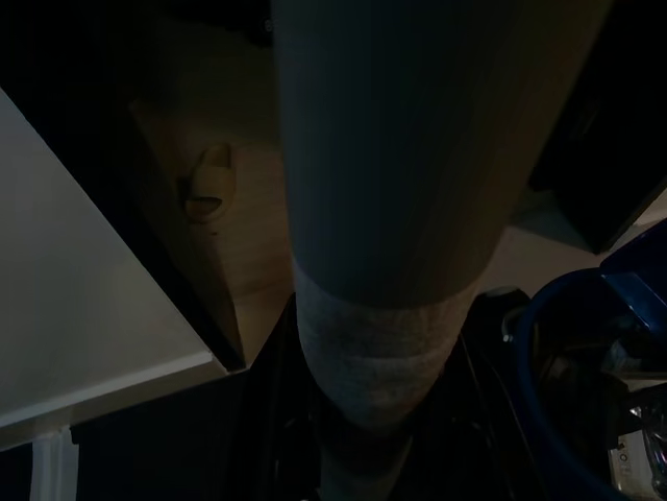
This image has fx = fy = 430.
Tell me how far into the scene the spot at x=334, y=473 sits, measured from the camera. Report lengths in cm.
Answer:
8.2 cm.
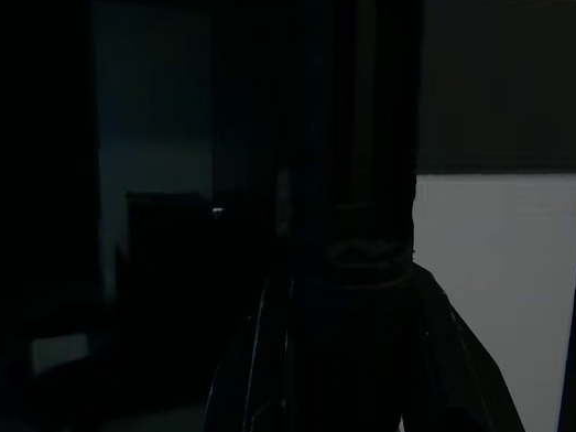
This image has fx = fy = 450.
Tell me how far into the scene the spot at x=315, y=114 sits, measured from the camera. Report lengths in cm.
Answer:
6.6 cm.
